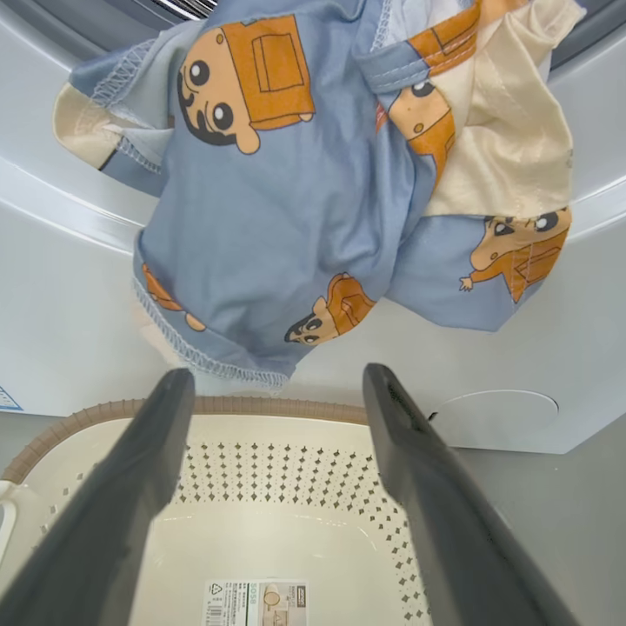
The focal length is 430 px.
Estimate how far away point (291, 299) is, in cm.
16.1
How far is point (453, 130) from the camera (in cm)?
14.5
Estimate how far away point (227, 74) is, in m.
0.141
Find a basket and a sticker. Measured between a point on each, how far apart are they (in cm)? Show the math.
Basket: at (282, 520), depth ≈ 36.6 cm
Sticker: at (243, 602), depth ≈ 32.8 cm
Offset across the image ≈ 5.4 cm
Depth offset = 36.6 - 32.8 = 3.8 cm
Distance = sqrt(offset across the image^2 + depth offset^2) = sqrt(5.4^2 + 3.8^2) = 6.6 cm
